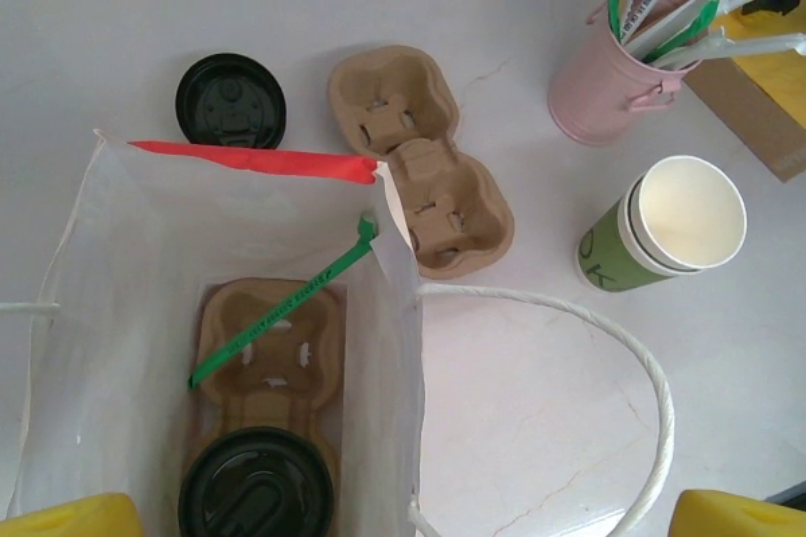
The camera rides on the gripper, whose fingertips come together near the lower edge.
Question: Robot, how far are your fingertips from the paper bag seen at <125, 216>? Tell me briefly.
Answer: Looks like 20.0 centimetres.

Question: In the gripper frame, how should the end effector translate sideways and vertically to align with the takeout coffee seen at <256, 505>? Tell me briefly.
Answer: You'd move 8.1 centimetres to the left and 15.0 centimetres down.

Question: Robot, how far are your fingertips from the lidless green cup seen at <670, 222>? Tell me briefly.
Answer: Looks like 43.8 centimetres.

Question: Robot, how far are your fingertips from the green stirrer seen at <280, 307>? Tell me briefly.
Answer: Looks like 25.3 centimetres.

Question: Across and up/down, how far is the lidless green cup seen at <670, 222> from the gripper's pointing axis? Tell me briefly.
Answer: Go 22.9 centimetres to the right and 4.5 centimetres down.

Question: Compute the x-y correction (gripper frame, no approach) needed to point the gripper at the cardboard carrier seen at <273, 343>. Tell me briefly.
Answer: You'd move 10.6 centimetres to the left and 13.7 centimetres down.

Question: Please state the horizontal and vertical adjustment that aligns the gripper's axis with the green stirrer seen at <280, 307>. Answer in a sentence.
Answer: The gripper should go 7.5 centimetres to the left and 6.3 centimetres down.

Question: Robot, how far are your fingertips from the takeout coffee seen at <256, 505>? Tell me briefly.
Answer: Looks like 22.9 centimetres.

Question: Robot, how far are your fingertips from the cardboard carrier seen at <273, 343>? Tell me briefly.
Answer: Looks like 36.6 centimetres.

